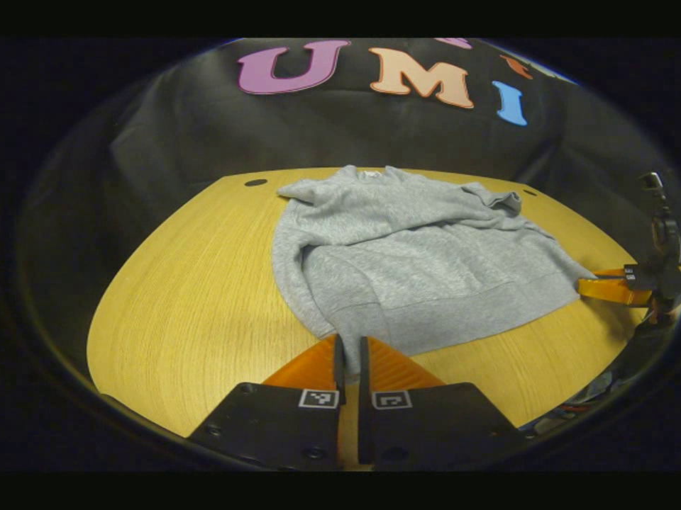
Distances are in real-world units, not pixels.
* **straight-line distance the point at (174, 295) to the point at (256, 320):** 0.106 meters
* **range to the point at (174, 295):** 0.185 meters
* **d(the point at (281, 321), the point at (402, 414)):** 0.131 meters
